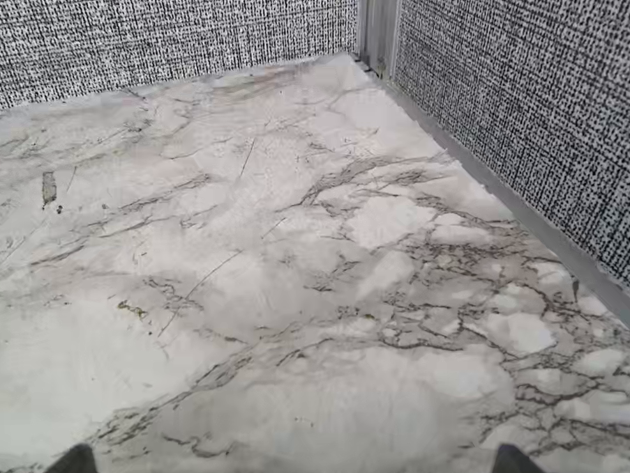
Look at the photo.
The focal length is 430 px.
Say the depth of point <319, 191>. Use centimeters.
29.4 centimeters
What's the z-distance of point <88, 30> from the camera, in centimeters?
41.7 centimeters
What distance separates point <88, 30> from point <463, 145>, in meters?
0.387 meters
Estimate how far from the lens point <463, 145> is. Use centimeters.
42.0 centimeters
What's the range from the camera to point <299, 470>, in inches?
6.7 inches
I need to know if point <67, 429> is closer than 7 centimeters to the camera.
no
